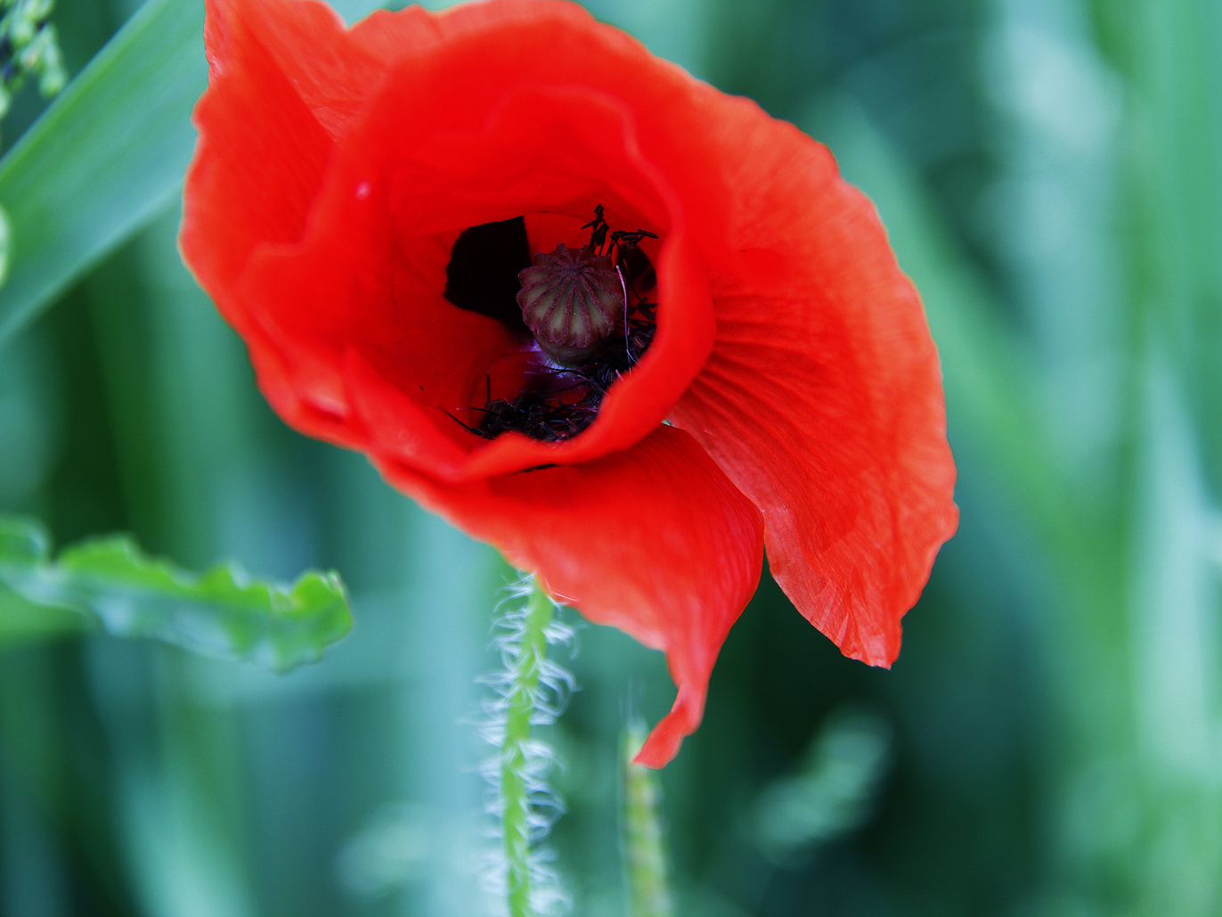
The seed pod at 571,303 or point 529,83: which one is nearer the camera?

point 529,83

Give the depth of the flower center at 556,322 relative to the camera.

15.2 cm

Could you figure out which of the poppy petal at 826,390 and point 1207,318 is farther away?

point 1207,318

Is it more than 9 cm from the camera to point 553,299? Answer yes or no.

yes

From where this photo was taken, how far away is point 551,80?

12.6 cm

